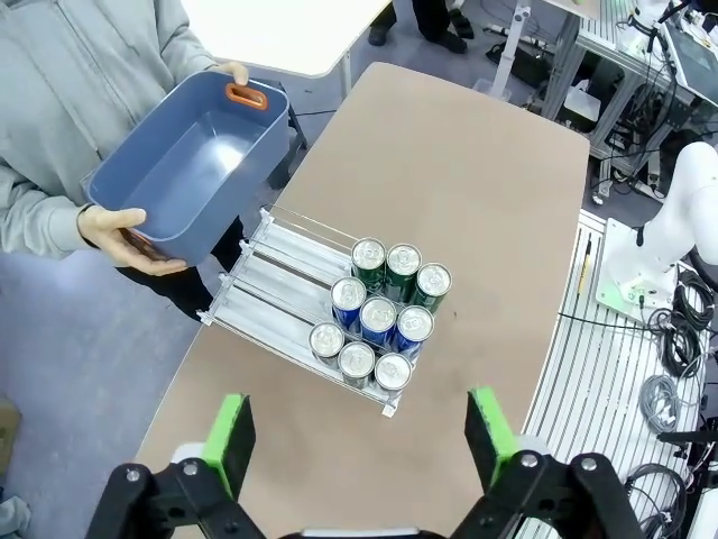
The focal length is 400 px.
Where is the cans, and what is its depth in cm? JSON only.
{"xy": [381, 320], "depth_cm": 55.6}
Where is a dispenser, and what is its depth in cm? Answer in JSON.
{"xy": [275, 286], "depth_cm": 72.2}
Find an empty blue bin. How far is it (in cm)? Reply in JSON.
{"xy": [184, 168], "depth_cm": 57.9}
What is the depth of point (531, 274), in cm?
73.1
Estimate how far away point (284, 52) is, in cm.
98.9
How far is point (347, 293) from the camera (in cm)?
57.2
